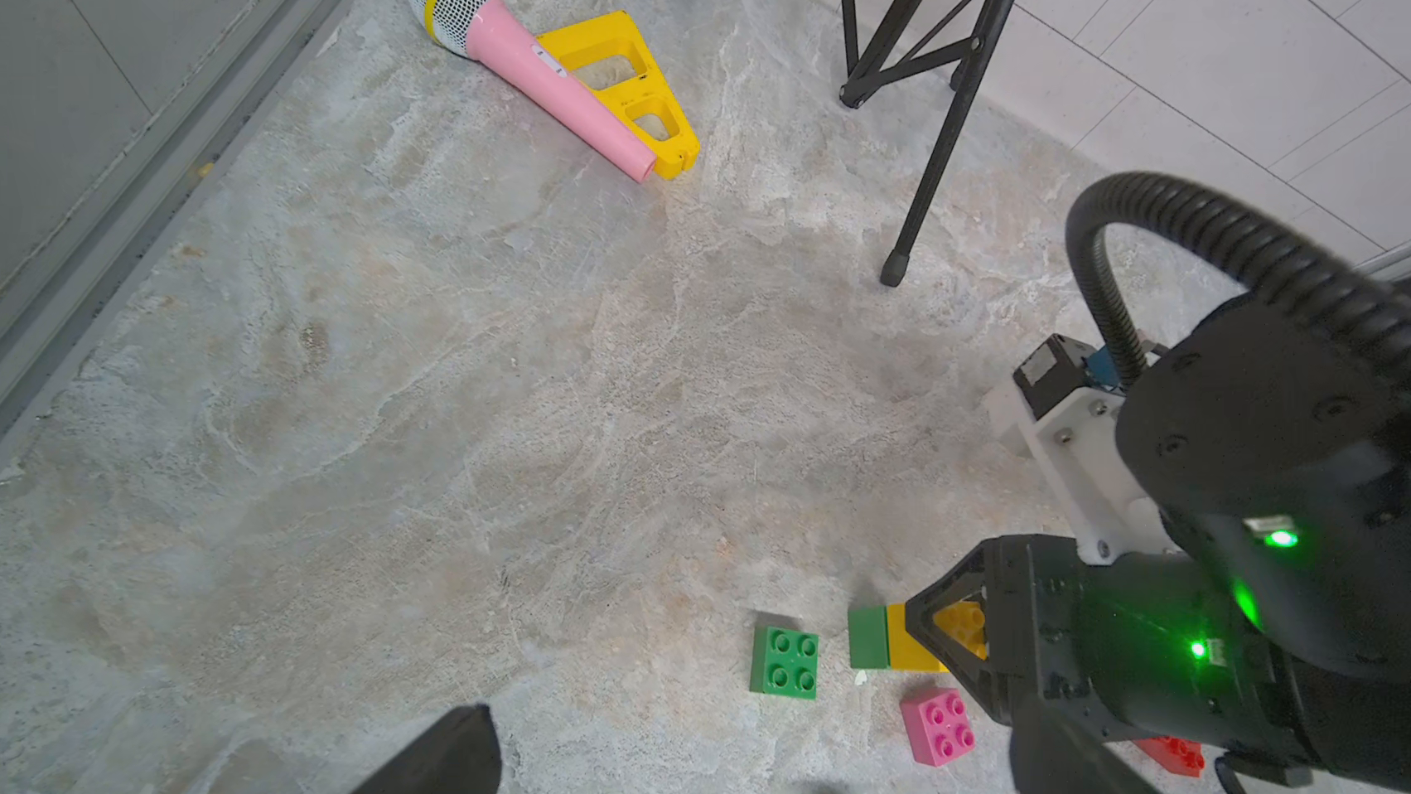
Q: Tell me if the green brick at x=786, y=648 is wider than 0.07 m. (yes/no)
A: No
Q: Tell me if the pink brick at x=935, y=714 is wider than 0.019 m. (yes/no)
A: Yes
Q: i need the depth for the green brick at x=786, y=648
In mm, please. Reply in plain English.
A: The estimated depth of the green brick at x=786, y=648 from the camera is 302 mm.
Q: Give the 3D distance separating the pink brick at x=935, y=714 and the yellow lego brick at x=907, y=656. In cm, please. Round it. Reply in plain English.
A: The estimated distance from the yellow lego brick at x=907, y=656 to the pink brick at x=935, y=714 is 6 cm.
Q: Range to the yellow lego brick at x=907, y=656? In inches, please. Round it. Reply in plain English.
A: In this image, the depth of the yellow lego brick at x=907, y=656 is roughly 12 in.
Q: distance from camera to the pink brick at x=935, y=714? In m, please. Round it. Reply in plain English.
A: The pink brick at x=935, y=714 sits 0.32 m from the camera.
